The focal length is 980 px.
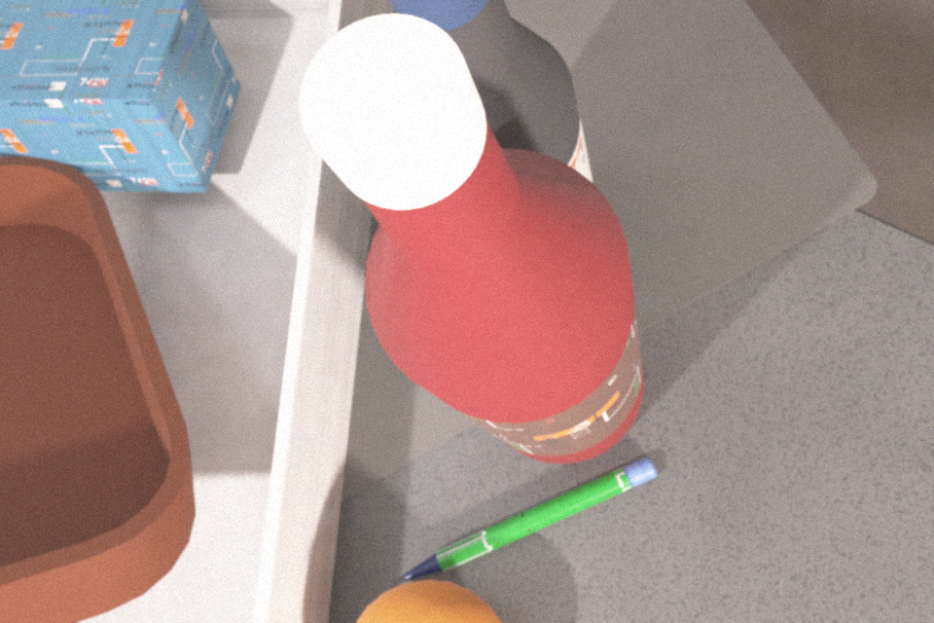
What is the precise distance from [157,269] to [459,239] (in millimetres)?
343

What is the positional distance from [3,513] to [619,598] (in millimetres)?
257

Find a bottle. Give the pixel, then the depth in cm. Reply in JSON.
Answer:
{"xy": [478, 246], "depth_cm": 20.9}

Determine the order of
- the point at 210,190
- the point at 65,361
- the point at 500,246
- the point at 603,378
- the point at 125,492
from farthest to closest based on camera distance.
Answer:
the point at 210,190 → the point at 65,361 → the point at 125,492 → the point at 603,378 → the point at 500,246

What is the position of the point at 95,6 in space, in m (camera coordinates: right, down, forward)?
(-0.177, -0.146, 0.469)

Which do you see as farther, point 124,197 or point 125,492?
point 124,197

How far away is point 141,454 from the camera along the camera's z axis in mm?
415

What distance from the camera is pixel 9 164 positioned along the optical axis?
47.4 cm

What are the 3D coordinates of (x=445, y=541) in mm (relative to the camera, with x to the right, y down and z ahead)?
(-10, 105, 450)

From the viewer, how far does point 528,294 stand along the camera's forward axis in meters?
0.236

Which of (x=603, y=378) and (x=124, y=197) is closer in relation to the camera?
(x=603, y=378)

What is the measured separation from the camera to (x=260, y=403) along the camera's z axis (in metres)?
0.478

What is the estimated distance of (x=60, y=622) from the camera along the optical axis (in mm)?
358

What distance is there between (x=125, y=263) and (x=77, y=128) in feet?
0.235

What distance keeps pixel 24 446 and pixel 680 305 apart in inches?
11.49

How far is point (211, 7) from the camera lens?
52.3 centimetres

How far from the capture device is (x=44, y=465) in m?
0.404

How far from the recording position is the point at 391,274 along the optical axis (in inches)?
9.60
